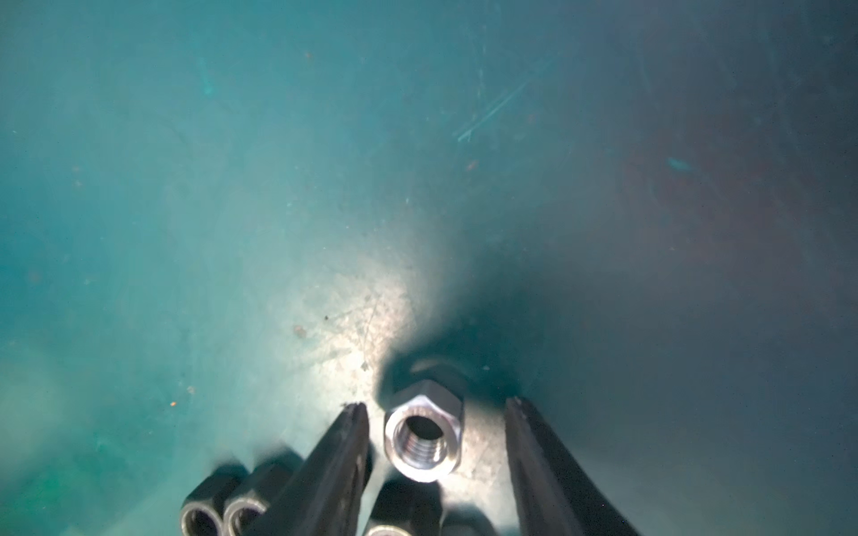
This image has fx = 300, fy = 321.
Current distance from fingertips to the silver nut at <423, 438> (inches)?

0.3 in

